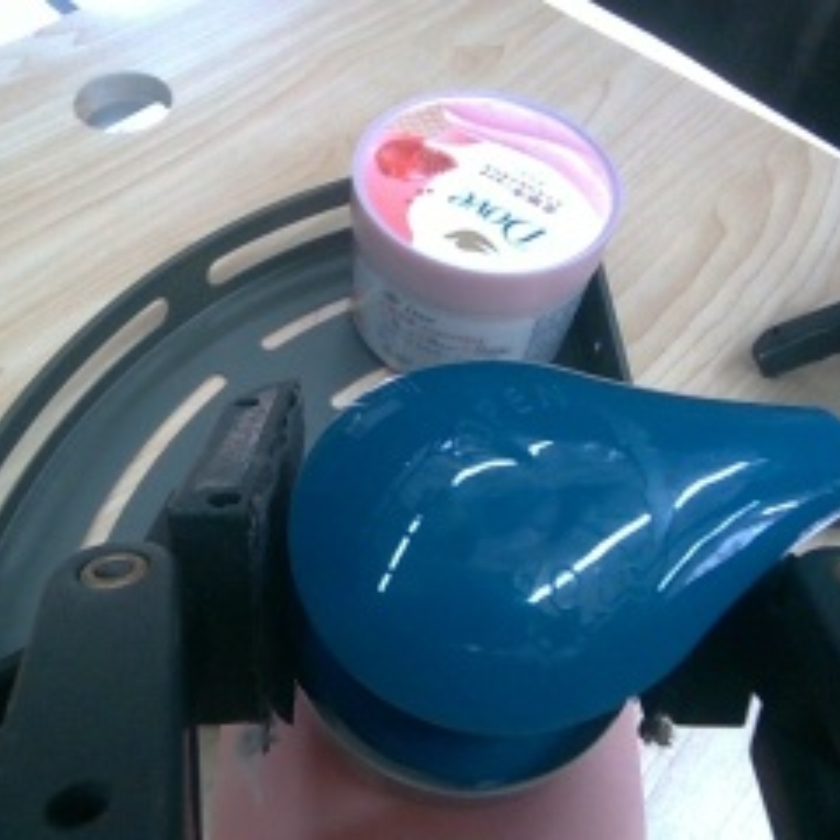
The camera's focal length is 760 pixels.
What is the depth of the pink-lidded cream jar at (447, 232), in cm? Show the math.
Physical size ~ 8.8 cm
Edges: (355, 232), (610, 232)
Size in pixels = 610 - 355 = 255 px
Depth = focal length * physical size / size in pixels = 760 * 8.8 / 255 = 26.2 cm
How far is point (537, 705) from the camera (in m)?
0.071
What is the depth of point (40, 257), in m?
0.332
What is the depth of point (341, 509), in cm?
7.9
